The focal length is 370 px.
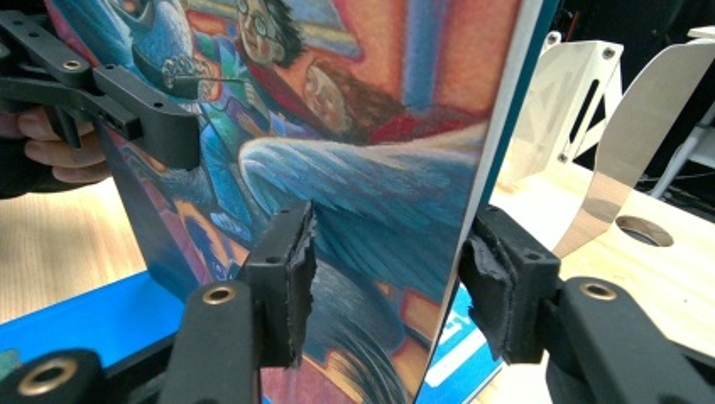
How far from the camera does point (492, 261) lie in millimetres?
80

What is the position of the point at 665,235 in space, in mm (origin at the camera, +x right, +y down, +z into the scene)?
(301, 33, 358)

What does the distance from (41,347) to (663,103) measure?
415 millimetres

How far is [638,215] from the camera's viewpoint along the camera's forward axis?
1.261ft

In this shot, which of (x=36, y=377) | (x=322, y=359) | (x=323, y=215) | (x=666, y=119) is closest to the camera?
(x=36, y=377)

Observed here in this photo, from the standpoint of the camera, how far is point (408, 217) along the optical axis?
8.3 centimetres

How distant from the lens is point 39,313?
0.682ft

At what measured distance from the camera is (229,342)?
0.055 meters

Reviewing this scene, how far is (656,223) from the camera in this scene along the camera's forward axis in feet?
1.231

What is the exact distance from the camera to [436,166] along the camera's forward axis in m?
0.075

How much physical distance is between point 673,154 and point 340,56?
2036 mm

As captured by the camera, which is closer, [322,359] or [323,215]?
[323,215]

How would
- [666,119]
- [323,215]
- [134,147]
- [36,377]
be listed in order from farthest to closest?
[666,119]
[134,147]
[323,215]
[36,377]

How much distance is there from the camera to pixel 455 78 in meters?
0.065

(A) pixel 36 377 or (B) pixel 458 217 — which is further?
(B) pixel 458 217

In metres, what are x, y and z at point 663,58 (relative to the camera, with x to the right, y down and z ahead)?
(0.176, -0.083, 0.211)

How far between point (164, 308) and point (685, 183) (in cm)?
214.9

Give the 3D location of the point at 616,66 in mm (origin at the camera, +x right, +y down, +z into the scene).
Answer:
(229, -120, 323)

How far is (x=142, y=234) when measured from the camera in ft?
0.675

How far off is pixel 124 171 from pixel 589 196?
29.7 centimetres

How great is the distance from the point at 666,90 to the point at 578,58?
0.110m

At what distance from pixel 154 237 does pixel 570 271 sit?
1.007 ft

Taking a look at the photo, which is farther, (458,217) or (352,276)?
(352,276)
